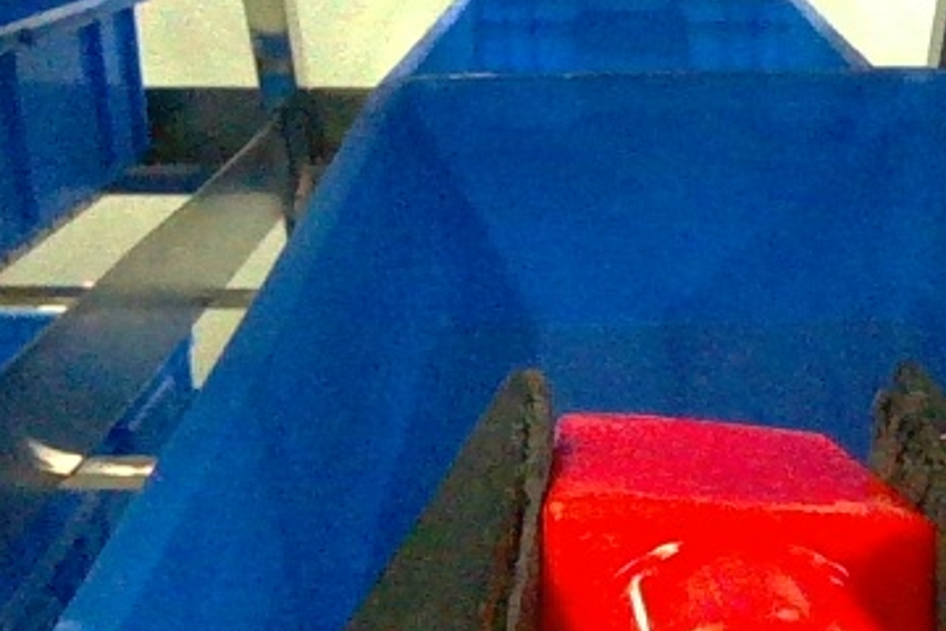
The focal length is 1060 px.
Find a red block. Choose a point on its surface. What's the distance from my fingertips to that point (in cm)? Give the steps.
Where the fingertips would meet: at (711, 410), depth ≈ 10.1 cm
Red block: at (737, 569), depth ≈ 7.5 cm
Ahead = object depth − fingertip depth = 7.5 − 10.1 = -2.6 cm
Right of the fingertips ≈ 0.0 cm
Down from the fingertips ≈ 0.6 cm
Distance = √(ahead² + right² + down²) = √((-2.6)² + 0.0² + 0.6²) = 2.7 cm
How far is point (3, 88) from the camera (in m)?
0.754
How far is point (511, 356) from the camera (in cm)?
61.8
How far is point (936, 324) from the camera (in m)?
0.606
